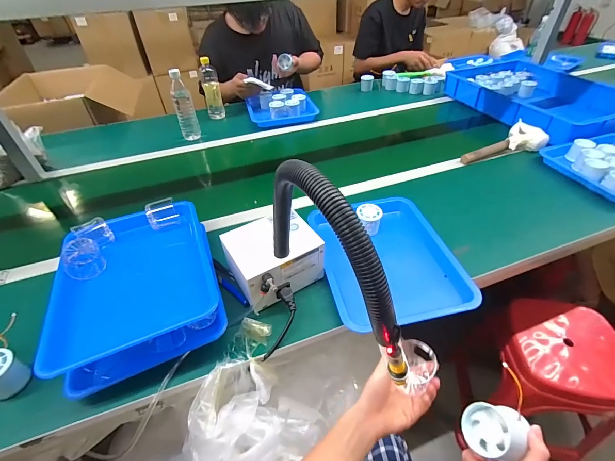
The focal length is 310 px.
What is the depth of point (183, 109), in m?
1.051
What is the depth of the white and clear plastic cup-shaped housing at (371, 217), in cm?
71.7
